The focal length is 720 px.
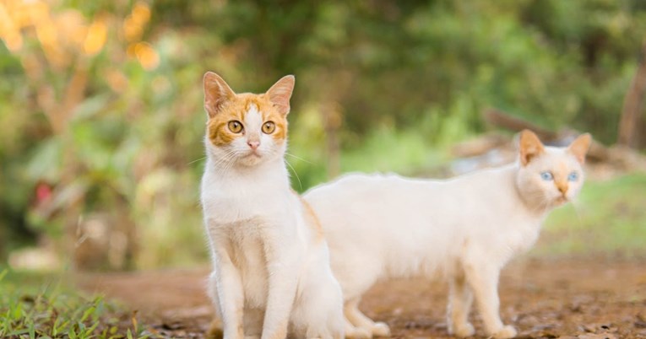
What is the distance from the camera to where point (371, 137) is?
13.4 m

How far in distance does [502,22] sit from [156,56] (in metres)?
6.41

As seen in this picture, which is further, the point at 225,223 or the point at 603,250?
the point at 603,250

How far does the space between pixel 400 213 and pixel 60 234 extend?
26.9ft

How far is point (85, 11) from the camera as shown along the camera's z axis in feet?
34.1

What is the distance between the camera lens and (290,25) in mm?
11516

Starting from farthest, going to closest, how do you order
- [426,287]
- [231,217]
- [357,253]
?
[426,287]
[357,253]
[231,217]

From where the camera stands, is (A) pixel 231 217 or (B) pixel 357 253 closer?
(A) pixel 231 217

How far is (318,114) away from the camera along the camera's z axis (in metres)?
12.4

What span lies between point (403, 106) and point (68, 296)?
33.9ft

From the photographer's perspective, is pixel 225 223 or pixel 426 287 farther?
pixel 426 287

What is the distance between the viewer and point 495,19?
1345cm

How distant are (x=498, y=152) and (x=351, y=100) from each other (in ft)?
10.4

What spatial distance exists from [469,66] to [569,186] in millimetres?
10189

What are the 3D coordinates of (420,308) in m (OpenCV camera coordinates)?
(0.64, 0.91, 4.72)

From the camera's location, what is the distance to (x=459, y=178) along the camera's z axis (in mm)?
3674

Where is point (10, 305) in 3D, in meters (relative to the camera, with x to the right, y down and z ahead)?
(-1.44, 0.63, 3.31)

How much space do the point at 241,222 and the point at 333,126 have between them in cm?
1001

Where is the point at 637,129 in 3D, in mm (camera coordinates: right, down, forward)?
(5952, -758, 13547)

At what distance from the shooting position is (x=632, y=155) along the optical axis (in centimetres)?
1195

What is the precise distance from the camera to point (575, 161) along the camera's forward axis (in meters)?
3.41

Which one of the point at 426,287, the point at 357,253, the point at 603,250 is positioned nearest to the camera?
the point at 357,253

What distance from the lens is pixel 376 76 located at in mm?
12914
